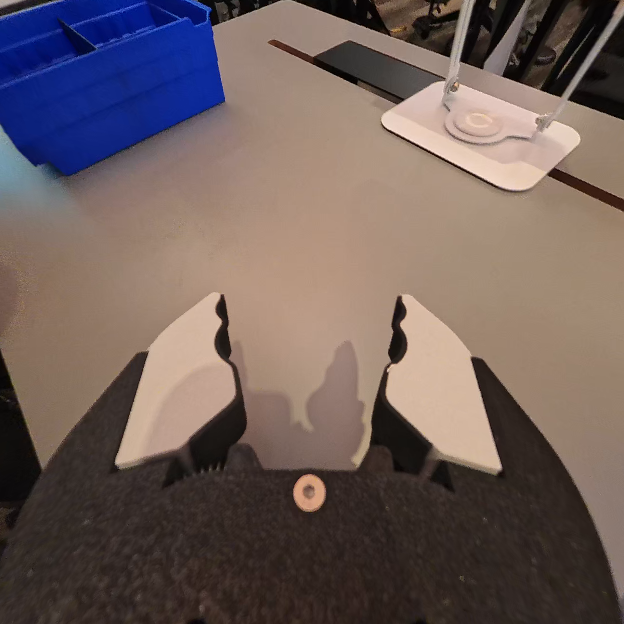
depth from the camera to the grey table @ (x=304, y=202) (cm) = 32
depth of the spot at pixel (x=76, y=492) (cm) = 5
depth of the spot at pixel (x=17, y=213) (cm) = 33
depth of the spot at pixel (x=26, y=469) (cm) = 26
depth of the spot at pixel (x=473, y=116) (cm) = 36
